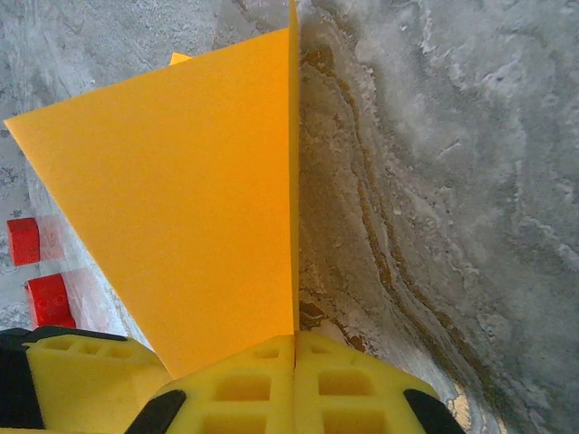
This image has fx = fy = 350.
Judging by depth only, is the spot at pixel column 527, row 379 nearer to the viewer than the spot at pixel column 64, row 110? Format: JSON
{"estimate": true}
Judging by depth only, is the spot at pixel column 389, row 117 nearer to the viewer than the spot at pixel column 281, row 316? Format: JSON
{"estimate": true}
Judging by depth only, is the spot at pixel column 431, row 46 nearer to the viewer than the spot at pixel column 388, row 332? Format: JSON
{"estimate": true}
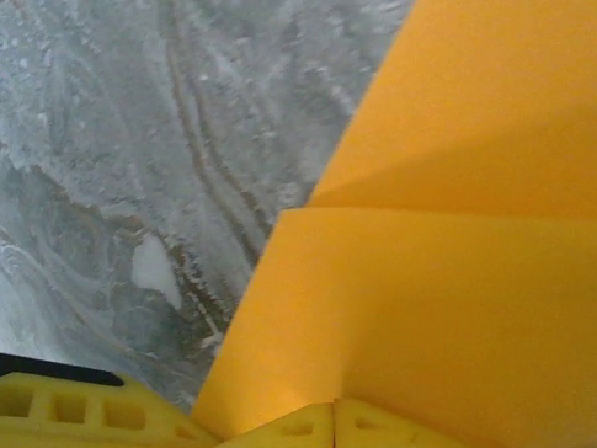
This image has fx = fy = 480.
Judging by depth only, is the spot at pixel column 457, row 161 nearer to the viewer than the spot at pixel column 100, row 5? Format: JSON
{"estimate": true}
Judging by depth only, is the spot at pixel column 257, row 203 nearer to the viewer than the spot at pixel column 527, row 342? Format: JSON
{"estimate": false}
